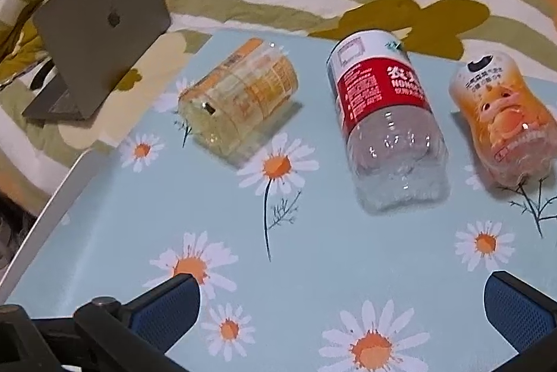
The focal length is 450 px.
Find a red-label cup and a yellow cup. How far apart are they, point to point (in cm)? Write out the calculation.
Red-label cup: pixel (387, 133), depth ≈ 27.6 cm
Yellow cup: pixel (238, 103), depth ≈ 30.7 cm
Offset across the image ≈ 10.5 cm
Depth offset = 30.7 - 27.6 = 3.1 cm
Distance = √(offset across the image² + depth offset²) = √(10.5² + 3.1²) = 10.9 cm
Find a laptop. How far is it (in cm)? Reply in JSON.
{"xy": [101, 31], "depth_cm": 62.9}
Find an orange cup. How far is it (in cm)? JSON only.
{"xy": [506, 133], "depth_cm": 26.5}
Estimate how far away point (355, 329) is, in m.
0.253
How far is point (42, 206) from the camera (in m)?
0.702
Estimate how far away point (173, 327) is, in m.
0.122
